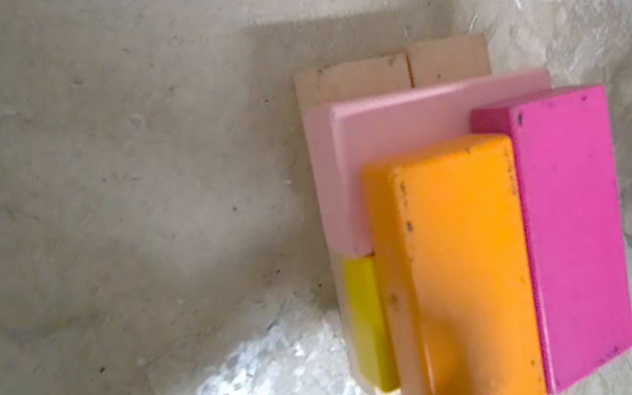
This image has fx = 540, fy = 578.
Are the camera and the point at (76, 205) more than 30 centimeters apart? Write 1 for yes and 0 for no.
0
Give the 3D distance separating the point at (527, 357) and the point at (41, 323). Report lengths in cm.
9.7 centimeters
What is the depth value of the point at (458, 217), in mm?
100 millimeters
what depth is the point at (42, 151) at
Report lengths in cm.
11.9 centimeters
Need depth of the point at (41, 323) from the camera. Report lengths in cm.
12.2 centimeters
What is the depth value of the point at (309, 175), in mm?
137 millimeters
